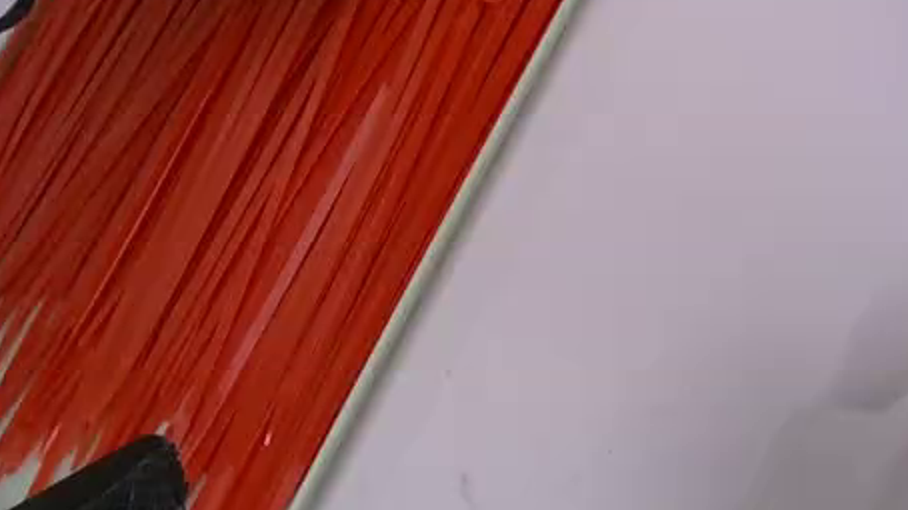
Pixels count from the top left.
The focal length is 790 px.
Along the direction of approach, how far does the strap lie ahead of the tips? Round it. Reply in plain English.
Along where the gripper points, the separation between its tips and the strap is 32 cm.
Need the left-right offset of the strap wrt the fingertips. Round it. Reply in plain English.
Measured sideways from the fingers, the position of the strap is 27 cm left.
